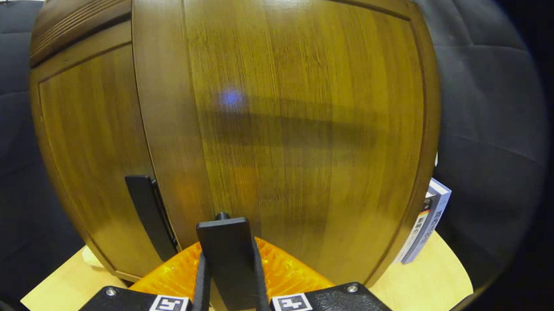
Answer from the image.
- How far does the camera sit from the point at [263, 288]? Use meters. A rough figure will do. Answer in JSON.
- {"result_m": 0.09}
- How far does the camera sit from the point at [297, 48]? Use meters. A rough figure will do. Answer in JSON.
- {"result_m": 0.14}
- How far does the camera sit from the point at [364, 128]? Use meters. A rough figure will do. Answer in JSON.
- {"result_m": 0.17}
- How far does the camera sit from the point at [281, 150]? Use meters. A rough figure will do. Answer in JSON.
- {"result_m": 0.17}
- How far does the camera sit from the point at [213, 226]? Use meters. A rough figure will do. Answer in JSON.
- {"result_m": 0.12}
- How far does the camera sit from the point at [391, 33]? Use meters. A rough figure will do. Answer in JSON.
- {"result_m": 0.13}
